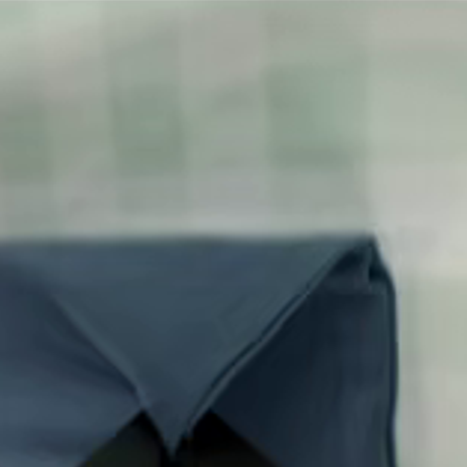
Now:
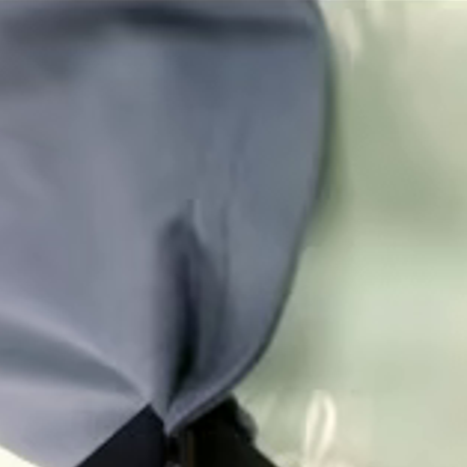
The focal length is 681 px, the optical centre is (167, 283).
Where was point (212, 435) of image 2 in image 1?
on the gripper
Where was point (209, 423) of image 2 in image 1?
on the gripper
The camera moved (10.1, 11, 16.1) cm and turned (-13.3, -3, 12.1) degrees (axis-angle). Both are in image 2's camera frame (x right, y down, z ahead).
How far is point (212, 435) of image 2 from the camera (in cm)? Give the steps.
Same point in image 1: it moves with the camera, so can't triangulate
Estimated depth ≈ 16.5 cm
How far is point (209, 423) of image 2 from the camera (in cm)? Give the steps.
Same point in image 1: it moves with the camera, so can't triangulate
Estimated depth ≈ 17.4 cm
